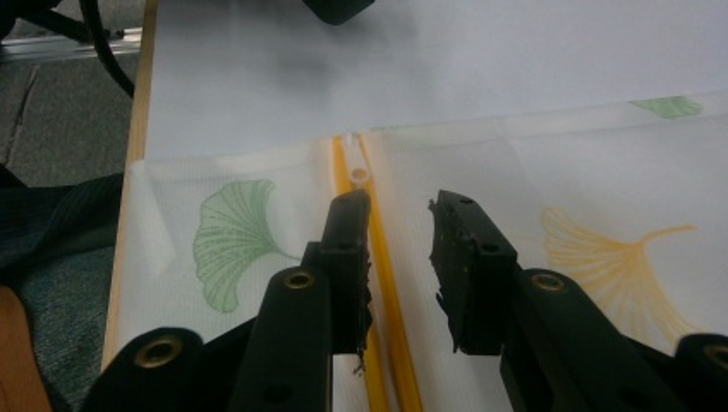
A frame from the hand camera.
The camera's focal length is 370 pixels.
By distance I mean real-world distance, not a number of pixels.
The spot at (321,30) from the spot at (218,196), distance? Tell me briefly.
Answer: Looks like 10.8 centimetres.
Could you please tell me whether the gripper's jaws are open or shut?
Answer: The gripper's jaws are open, with a gap between them.
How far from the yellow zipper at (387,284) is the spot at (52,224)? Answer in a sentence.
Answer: The distance is about 25.0 centimetres.
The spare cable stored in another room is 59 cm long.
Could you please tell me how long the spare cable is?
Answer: 59 cm long
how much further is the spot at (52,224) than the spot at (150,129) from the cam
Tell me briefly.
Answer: 7.5 centimetres farther.
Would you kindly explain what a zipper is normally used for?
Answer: A zipper is normally used to fasten and unfasten the edges of an opening, such as on a bag or garment.
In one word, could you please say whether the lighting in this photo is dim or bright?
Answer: Dim
